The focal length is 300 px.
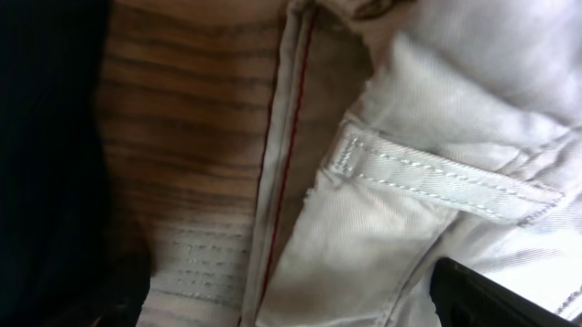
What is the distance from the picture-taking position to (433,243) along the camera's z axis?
0.318 ft

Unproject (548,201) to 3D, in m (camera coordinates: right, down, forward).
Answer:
(0.083, 0.012, 0.094)

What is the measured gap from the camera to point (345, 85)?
3.53 inches

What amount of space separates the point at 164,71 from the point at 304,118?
0.139 feet

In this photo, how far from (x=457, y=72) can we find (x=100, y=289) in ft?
0.351

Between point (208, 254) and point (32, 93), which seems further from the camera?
point (208, 254)

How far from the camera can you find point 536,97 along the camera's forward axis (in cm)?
8.1

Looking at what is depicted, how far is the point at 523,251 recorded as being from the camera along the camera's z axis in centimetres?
10.1

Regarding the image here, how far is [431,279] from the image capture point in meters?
0.096

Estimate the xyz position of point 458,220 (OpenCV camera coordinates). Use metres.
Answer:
(0.055, 0.019, 0.096)

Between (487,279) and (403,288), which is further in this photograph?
(403,288)

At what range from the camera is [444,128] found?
83 millimetres

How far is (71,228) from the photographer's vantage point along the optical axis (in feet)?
0.290

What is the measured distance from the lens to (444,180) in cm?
8.8

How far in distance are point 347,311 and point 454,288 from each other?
0.038 meters

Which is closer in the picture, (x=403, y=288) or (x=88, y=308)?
(x=88, y=308)

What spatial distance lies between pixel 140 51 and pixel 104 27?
0.034 ft

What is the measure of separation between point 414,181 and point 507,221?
3.8 centimetres

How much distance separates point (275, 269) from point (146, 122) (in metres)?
0.063

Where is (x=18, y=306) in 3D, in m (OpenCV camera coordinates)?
(-0.079, 0.041, 0.086)

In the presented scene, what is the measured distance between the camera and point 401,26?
3.02 inches
